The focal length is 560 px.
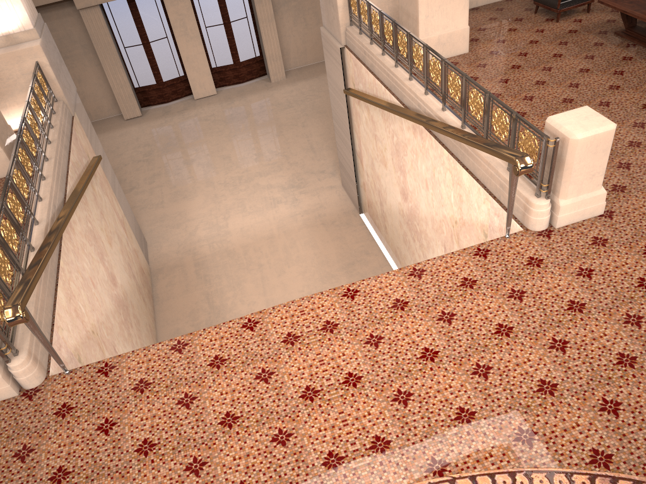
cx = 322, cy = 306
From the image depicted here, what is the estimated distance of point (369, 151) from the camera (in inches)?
337

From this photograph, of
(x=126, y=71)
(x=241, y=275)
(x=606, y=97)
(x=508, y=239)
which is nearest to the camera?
(x=508, y=239)

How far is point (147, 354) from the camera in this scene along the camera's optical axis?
4264 mm

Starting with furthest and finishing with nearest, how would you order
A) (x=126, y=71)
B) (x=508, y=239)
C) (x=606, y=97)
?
(x=126, y=71), (x=606, y=97), (x=508, y=239)

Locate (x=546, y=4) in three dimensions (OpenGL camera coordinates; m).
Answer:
(3.07, 4.14, -7.63)

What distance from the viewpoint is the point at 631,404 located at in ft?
11.1

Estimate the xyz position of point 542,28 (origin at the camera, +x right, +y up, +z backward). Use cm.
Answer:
(298, 377, -756)

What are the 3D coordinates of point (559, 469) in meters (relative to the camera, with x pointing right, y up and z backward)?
(1.35, -0.93, -3.16)

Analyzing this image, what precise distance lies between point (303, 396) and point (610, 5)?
6.27m

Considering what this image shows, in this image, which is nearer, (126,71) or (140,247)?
(140,247)

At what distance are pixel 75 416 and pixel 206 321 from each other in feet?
16.0

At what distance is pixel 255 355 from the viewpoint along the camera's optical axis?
13.4ft

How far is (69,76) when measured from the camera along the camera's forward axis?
820 centimetres

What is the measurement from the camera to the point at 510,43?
7.36 meters

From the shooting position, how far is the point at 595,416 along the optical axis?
3.36 m

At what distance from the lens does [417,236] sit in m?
7.49

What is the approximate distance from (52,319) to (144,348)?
1.02 m

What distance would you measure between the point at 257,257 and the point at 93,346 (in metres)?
4.55

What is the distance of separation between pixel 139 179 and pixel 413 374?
1024cm

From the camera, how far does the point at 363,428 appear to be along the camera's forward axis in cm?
352

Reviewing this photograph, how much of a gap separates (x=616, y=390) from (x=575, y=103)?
3.84 metres

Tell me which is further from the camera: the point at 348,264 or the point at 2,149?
the point at 348,264
